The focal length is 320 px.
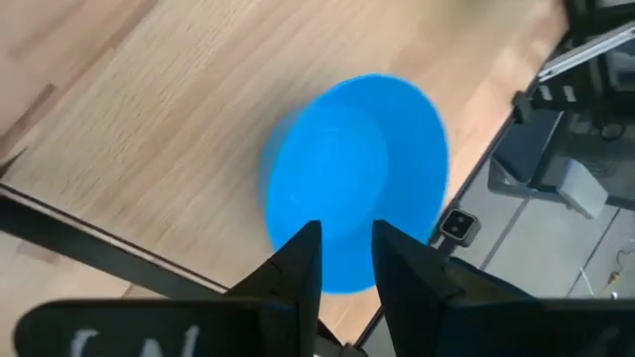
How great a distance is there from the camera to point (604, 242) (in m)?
3.408

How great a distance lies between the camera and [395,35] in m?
0.208

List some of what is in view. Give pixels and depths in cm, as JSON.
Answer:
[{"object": "blue mini bowl", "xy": [358, 170], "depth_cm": 21.0}]

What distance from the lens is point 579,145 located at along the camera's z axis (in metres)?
1.209

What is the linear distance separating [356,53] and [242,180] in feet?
0.340

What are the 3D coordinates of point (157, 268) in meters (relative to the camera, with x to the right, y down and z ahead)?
(-0.069, 0.037, 0.136)

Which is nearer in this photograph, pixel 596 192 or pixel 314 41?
pixel 314 41

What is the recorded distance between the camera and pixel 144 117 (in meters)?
0.146

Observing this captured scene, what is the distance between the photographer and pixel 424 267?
0.072 meters

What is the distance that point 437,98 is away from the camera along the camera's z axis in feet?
0.787

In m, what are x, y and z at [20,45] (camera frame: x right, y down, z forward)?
(-0.210, -0.096, 0.223)

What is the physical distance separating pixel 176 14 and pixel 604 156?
1457 millimetres

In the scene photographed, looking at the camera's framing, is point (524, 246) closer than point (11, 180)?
No

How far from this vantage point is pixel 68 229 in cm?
11.6

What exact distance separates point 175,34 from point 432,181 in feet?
0.531

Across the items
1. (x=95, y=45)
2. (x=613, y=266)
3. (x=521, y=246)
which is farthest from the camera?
(x=613, y=266)

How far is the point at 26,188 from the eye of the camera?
0.131m

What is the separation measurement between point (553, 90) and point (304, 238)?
817mm
